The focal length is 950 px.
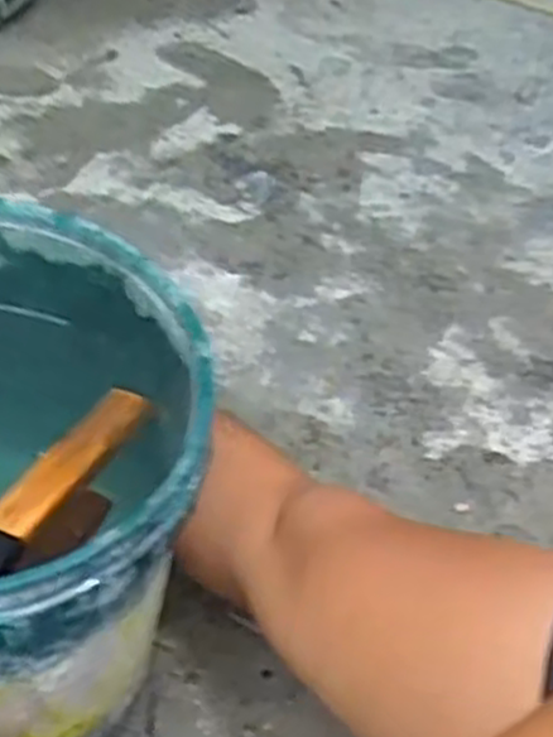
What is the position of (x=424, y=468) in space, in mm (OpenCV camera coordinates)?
(140, 96, 929)

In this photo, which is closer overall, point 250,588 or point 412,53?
point 250,588

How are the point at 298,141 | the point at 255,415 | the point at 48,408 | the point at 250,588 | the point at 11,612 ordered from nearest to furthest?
the point at 11,612, the point at 250,588, the point at 48,408, the point at 255,415, the point at 298,141

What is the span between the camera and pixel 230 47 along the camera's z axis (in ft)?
4.87

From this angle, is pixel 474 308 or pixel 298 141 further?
pixel 298 141

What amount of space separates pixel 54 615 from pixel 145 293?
8.65 inches

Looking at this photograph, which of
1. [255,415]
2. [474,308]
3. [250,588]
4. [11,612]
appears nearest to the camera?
[11,612]

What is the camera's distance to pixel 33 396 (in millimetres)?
700

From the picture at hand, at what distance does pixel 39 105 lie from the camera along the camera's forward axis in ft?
4.31

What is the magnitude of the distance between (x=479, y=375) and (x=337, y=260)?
0.22 meters

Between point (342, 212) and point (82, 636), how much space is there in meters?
0.81

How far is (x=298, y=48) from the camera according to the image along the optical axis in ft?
5.01

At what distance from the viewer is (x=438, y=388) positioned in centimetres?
100.7

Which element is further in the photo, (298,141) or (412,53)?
(412,53)

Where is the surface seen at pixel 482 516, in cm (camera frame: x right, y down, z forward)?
(18.8, 13.7, 89.7)

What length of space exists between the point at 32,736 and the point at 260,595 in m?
0.17

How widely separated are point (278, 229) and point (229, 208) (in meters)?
0.07

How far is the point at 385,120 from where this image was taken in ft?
4.52

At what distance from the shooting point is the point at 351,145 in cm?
132.2

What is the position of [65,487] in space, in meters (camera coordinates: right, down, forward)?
(-0.124, 0.070, 0.547)

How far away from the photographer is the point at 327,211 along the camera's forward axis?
121.4 centimetres

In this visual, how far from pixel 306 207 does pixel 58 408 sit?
1.934ft

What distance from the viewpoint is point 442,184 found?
1284 mm
